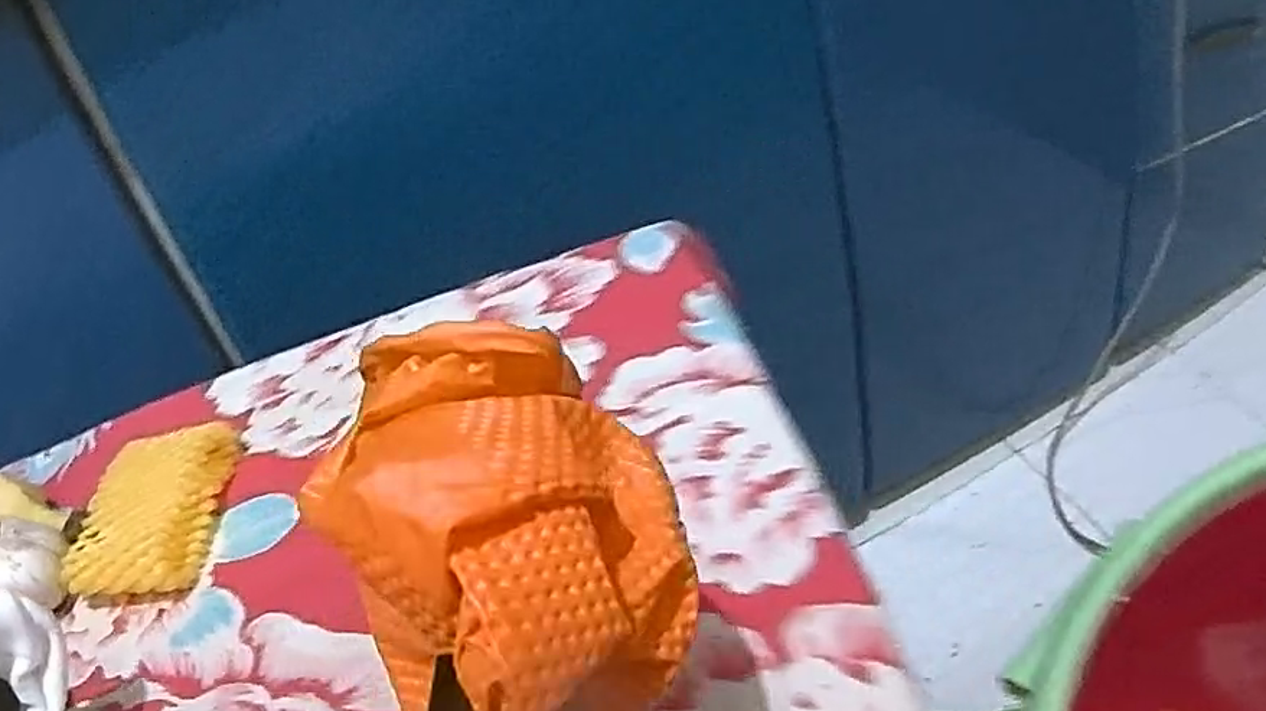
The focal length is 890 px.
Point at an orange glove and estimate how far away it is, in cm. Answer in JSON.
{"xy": [509, 532], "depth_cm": 11.8}
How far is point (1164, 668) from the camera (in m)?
0.244
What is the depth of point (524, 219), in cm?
57.6
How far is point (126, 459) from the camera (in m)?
0.346
